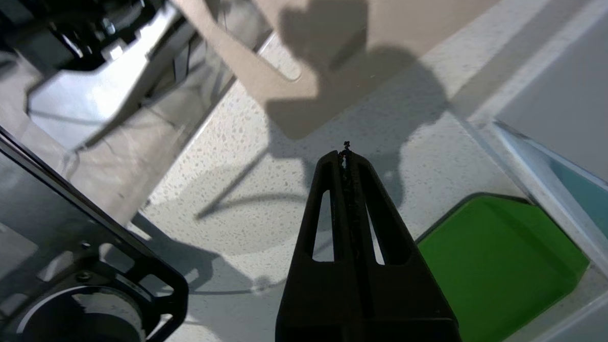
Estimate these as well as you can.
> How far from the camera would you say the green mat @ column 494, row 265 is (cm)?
44.9 centimetres
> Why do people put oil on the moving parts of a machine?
Oil reduces friction, so the parts move smoothly and wear out more slowly.
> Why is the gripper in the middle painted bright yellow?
It isn't yellow; it's black.
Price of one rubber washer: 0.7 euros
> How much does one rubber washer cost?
0.7 euros
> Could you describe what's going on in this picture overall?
A black gripper reaches over a pale, speckled work surface and casts a shadow on it. A flat tan board with a slot in it lies ahead, and there is a bright green object to the right. More dark equipment is visible along the left side.
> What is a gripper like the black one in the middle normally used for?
Grasping and moving objects
